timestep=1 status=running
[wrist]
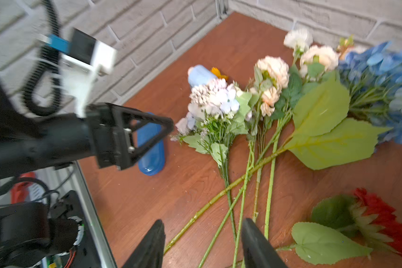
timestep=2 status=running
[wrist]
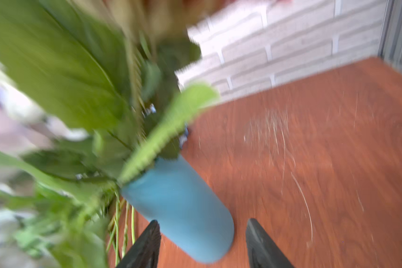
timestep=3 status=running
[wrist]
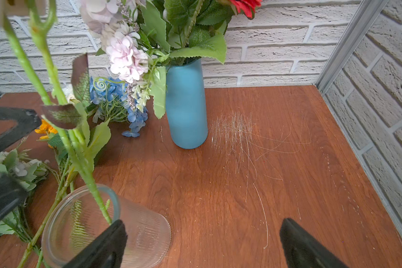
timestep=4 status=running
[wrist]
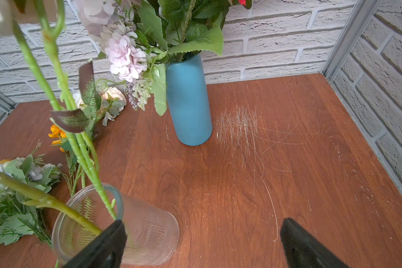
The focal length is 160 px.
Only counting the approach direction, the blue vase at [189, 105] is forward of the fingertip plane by 0.237 m.
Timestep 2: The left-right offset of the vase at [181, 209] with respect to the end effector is 0.023 m to the left.
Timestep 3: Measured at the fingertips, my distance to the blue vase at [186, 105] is 0.233 m.
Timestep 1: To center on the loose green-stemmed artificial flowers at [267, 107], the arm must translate right.
